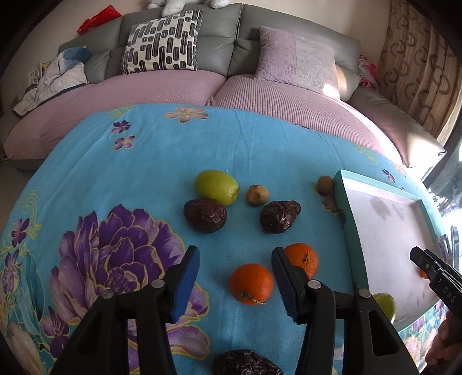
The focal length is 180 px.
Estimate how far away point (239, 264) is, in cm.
15.5
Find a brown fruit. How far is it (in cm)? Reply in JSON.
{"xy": [257, 194], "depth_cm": 19.2}
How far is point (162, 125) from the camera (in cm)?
27.8
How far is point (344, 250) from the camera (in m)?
0.178
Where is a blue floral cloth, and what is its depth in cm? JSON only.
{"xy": [98, 220], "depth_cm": 15.4}
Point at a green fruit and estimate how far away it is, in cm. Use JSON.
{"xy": [212, 184], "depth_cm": 17.8}
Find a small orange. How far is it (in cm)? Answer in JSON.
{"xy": [251, 283], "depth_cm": 12.2}
